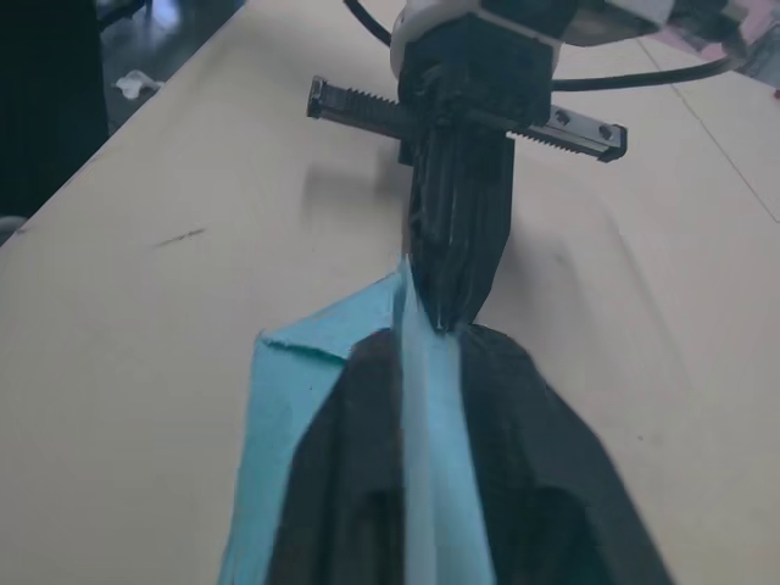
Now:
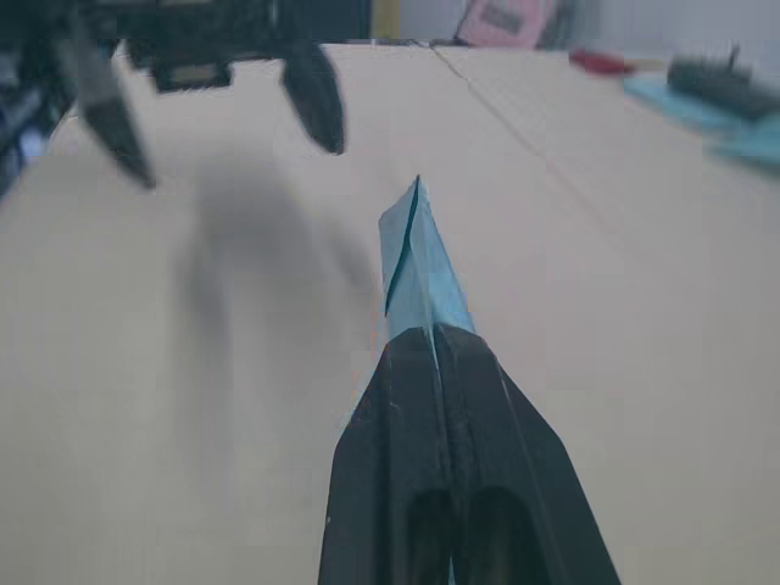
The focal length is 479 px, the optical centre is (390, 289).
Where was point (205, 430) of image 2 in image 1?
hidden
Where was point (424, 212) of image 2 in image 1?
moved
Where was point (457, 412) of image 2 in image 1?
on the gripper
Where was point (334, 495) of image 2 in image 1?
on the gripper
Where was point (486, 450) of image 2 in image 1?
on the gripper
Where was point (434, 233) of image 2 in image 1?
moved
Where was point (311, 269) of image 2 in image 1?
hidden
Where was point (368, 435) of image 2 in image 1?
on the gripper
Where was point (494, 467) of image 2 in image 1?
on the gripper
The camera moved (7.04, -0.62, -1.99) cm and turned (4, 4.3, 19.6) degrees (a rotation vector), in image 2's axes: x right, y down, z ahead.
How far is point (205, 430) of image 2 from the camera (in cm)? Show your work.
Same point in image 1: hidden, so can't triangulate
Depth: about 19.8 cm
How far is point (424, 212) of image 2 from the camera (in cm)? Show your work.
Same point in image 1: it moved, so can't triangulate
Depth: about 13.8 cm
